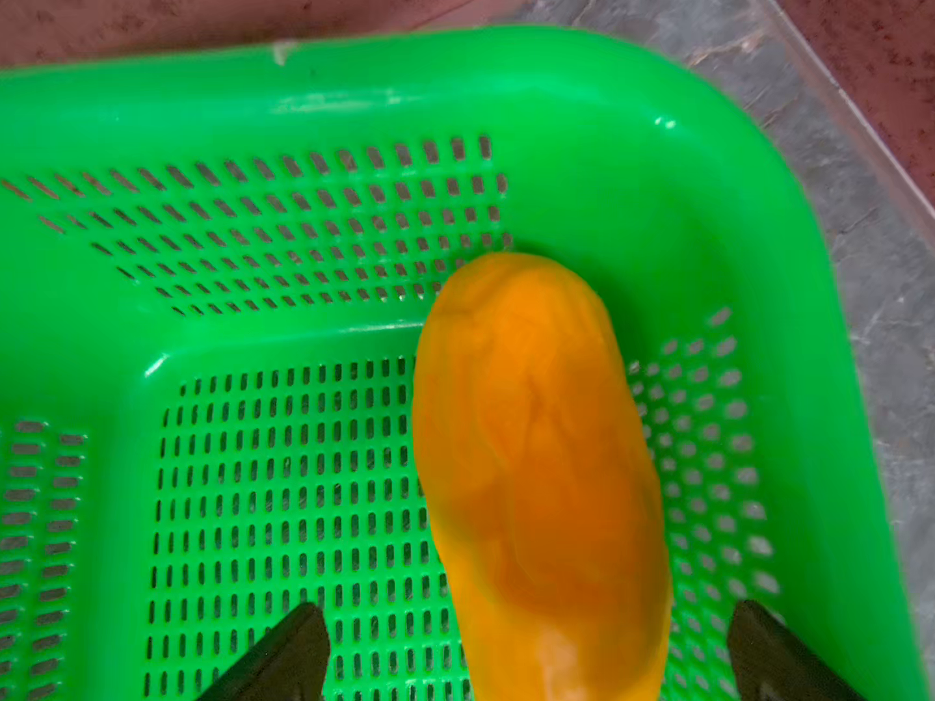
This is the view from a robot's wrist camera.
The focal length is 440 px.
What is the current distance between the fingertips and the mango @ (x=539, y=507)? Close to 26 mm.
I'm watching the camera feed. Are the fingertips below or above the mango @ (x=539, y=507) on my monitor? The fingertips appear below the mango @ (x=539, y=507) in the image.
